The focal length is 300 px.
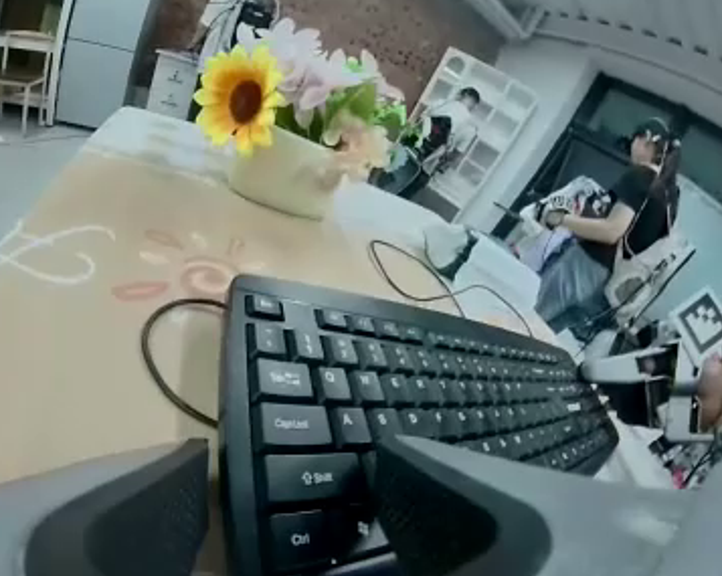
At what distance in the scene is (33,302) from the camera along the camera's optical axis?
0.287 feet

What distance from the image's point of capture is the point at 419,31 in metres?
2.672

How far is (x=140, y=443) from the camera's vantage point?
8.4 cm

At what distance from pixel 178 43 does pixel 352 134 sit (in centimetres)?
299.0

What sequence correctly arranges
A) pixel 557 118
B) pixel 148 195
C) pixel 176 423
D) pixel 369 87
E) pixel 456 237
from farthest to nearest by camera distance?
pixel 557 118, pixel 456 237, pixel 369 87, pixel 148 195, pixel 176 423

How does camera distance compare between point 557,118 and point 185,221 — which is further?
point 557,118

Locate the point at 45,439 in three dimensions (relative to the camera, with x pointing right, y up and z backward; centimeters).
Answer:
(-10.2, -5.2, -6.2)

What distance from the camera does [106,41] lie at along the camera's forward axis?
1297 millimetres

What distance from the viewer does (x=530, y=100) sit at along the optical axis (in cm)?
258.3

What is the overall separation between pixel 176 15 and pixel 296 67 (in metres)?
2.986

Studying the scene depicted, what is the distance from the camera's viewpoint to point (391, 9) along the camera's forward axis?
2421 millimetres

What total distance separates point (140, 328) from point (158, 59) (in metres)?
2.620

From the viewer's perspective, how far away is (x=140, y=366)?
4.11 inches

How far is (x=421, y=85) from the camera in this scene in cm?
311.2

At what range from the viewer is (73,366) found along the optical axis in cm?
8.5

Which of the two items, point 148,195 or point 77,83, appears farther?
point 77,83

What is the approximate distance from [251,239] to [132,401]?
16.0cm

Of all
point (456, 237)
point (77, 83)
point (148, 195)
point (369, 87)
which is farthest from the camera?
point (77, 83)

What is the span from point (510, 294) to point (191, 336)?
1.442ft

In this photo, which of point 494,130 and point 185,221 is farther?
point 494,130

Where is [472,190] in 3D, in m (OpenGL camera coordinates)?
(1.156, 0.984, -3.053)

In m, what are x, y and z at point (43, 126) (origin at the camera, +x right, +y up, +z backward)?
(-2.292, 1.247, -1.360)

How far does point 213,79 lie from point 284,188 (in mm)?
117
